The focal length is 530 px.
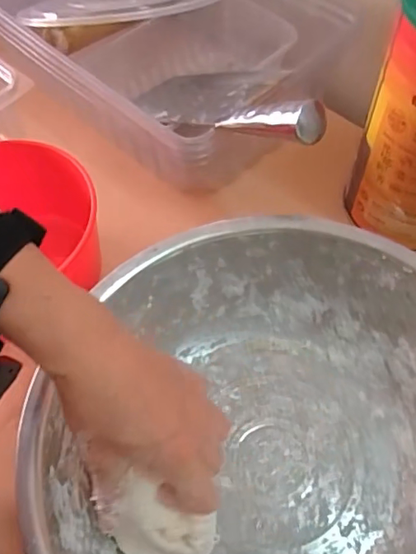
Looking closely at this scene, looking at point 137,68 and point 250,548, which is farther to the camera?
point 137,68

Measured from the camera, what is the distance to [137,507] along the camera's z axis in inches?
12.03

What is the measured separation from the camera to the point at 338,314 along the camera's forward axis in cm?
47.0

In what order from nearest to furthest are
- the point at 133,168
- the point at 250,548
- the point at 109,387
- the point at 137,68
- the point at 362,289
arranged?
1. the point at 109,387
2. the point at 250,548
3. the point at 362,289
4. the point at 133,168
5. the point at 137,68

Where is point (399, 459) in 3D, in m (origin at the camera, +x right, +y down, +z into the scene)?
(0.159, 0.153, 0.427)

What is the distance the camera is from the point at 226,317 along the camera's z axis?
48.5 cm

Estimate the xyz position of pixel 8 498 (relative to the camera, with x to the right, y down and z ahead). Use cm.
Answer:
(-16.6, 18.5, 42.7)

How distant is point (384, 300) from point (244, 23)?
1.349 feet

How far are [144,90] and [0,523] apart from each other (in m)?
0.51

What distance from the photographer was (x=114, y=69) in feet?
2.16

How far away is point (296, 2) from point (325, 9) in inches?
1.73

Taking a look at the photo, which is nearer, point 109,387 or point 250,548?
point 109,387

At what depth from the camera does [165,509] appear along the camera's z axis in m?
0.31

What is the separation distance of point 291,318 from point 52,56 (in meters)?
0.36

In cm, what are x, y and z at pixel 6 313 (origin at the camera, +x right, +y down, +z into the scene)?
(-10.2, 1.9, 26.6)

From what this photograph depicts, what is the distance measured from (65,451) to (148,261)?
15.7cm

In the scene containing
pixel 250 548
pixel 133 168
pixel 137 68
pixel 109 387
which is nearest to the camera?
pixel 109 387

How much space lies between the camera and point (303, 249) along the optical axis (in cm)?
43.9

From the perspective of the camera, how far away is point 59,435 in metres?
0.37

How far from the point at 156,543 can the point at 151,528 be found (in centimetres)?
2.0

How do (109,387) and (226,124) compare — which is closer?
(109,387)

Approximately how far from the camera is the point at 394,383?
1.471 ft

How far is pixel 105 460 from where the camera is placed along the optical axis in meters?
0.29
